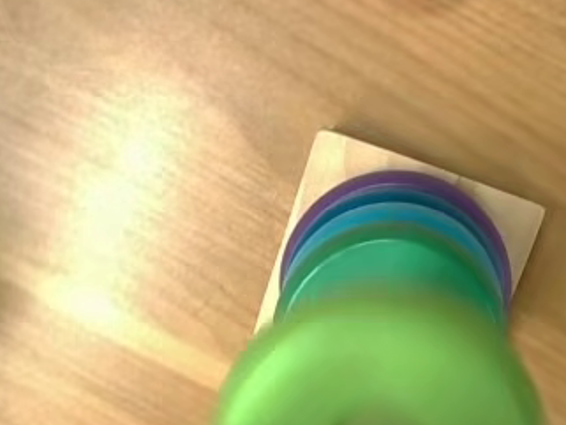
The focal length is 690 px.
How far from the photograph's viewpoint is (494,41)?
0.244 m

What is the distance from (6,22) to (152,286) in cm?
10.9

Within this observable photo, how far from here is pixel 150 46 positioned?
0.871 feet

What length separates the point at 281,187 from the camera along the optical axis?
10.35 inches

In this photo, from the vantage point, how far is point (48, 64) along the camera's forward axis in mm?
273

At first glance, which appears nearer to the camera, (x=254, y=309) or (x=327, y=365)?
(x=327, y=365)

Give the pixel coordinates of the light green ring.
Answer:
[267, 420]

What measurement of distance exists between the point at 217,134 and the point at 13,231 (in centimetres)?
9.0

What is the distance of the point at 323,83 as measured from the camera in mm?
256

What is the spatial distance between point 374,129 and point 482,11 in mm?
56

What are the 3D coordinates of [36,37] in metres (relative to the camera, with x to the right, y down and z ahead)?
(-0.089, -0.063, 0.272)

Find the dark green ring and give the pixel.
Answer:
[385, 270]

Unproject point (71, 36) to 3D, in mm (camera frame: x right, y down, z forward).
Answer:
(-76, -63, 270)

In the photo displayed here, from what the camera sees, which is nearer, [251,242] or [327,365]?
[327,365]

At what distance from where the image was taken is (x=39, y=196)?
0.914 feet

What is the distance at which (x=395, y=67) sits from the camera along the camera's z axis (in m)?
0.251

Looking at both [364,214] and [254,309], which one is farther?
[254,309]

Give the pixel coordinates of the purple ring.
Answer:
(397, 180)

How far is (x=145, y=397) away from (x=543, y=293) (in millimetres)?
164

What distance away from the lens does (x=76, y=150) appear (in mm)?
274
